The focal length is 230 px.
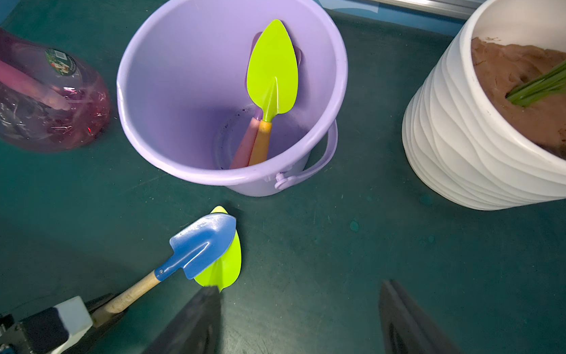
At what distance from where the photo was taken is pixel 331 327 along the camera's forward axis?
30.0 cm

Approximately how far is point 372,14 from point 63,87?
0.524 m

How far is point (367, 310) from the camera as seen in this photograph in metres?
0.304

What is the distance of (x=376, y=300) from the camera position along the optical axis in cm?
30.6

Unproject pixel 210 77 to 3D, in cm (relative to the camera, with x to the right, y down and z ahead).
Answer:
(-10.0, -12.8, 31.4)

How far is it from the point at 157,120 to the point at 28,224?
0.312 m

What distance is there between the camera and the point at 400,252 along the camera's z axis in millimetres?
322

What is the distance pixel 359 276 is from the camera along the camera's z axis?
31.6cm

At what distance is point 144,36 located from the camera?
0.745 feet

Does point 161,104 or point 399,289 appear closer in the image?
point 399,289

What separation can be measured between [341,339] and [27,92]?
49.4cm

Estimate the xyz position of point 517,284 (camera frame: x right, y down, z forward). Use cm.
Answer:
(31.8, 13.6, 30.2)

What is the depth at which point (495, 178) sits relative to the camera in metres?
0.216

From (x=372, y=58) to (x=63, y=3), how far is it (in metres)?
0.674

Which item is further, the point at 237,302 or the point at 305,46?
the point at 237,302

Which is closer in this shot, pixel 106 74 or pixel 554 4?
pixel 554 4

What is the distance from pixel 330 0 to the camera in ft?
1.440

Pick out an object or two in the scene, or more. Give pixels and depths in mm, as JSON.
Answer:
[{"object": "green trowel", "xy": [273, 71], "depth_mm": 286}, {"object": "mostly hidden pink-handled scoop", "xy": [245, 145], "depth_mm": 327}]
